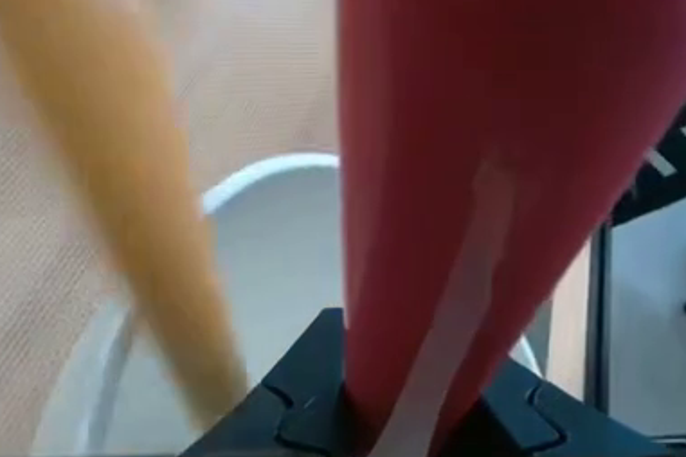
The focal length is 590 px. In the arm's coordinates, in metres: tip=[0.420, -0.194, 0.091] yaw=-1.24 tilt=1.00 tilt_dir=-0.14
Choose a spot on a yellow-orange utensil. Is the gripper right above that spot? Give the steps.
Yellow-orange utensil: at (103, 168)
Going straight down, the gripper lands at: (179, 410)
Gap right in the picture ≈ -0.037 m
Gap up in the picture ≈ 0.071 m
Picture right, in the arm's axes = (cos(yaw), sin(yaw)) = (cos(-1.24), sin(-1.24)) = (0.325, -0.946)
Picture up, in the arm's axes = (-sin(yaw), cos(yaw)) = (0.946, 0.325)
Move = gap right × picture right + gap up × picture up = -0.037 × (0.325, -0.946) + 0.071 × (0.946, 0.325) = (0.055, 0.058) m
New position = tip + move = (0.420, -0.194) + (0.055, 0.058) = (0.475, -0.136) m
Length of the move = √(0.055² + 0.058²) = 0.080 m
Lined up (within 0.02 m)? 0.080 ≥ 0.02, so no
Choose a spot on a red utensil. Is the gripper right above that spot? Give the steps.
Red utensil: at (517, 96)
Going straight down, the gripper lands at: (179, 410)
Gap right in the picture ≈ -0.038 m (measured in the arm's xy plane; from this camera angle, the point appears right of the landing spot)
Gap up in the picture ≈ -0.007 m (measured in the arm's xy plane; from this camera angle, the point appears above the landing spot)
Picture right, in the arm's axes = (cos(yaw), sin(yaw)) = (cos(-1.24), sin(-1.24)) = (0.325, -0.946)
Picture up, in the arm's axes = (-sin(yaw), cos(yaw)) = (0.946, 0.325)
Move = gap right × picture right + gap up × picture up = -0.038 × (0.325, -0.946) + (-0.007) × (0.946, 0.325) = (-0.019, 0.034) m
New position = tip + move = (0.420, -0.194) + (-0.019, 0.034) = (0.401, -0.160) m
Length of the move = √((-0.019)² + 0.034²) = 0.039 m
Lined up (within 0.02 m)? 0.039 ≥ 0.02, so no
